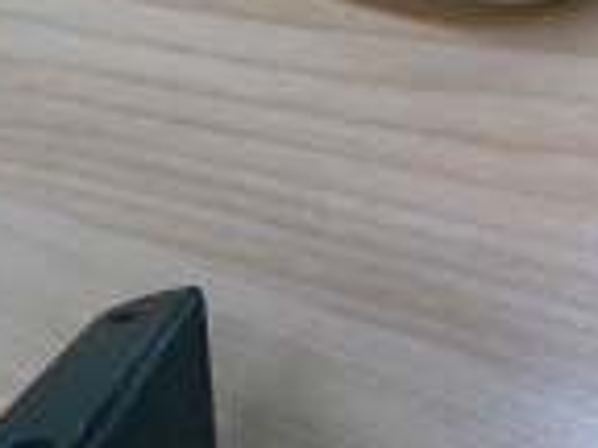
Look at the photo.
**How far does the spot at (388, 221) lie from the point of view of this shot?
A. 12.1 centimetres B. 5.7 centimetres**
A

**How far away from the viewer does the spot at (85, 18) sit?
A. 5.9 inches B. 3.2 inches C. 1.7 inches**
A

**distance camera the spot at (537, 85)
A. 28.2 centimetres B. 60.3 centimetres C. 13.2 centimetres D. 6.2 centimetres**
C

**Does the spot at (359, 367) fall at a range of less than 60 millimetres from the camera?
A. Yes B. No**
B

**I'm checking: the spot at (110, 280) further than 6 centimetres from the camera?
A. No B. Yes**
B

